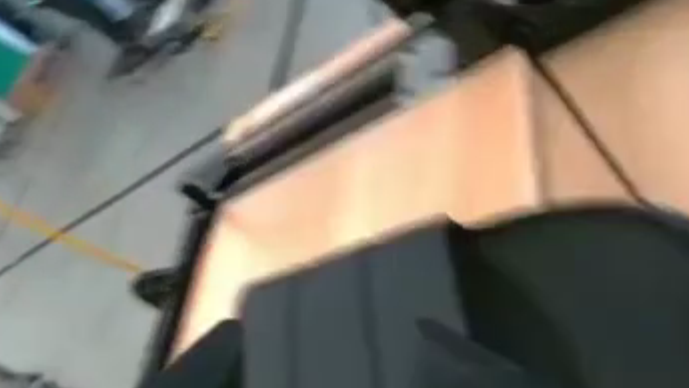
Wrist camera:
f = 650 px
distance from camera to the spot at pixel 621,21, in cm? About 46.6 cm.
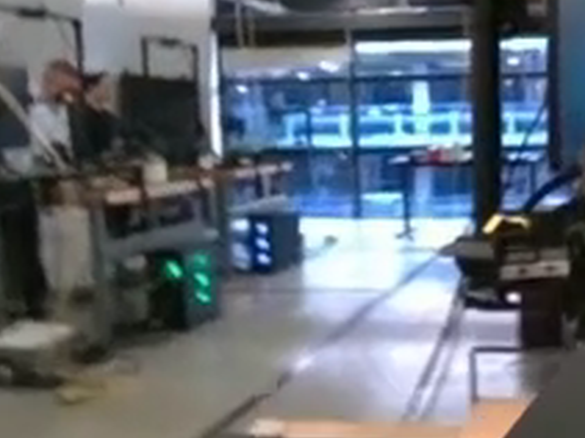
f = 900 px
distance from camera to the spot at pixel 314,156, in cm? About 603.9 cm.
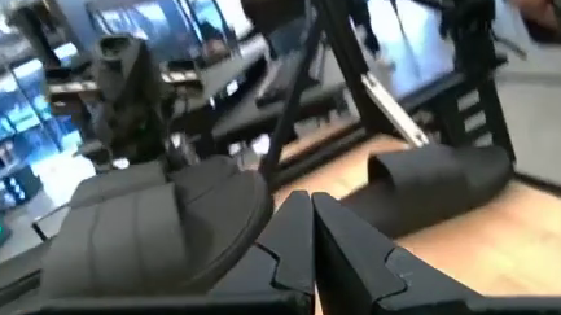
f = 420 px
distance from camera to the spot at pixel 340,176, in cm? About 65.1 cm.
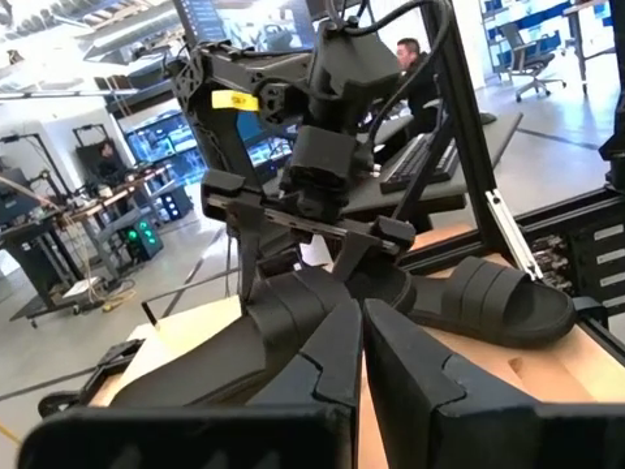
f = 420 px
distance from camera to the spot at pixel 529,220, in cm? About 70.7 cm.
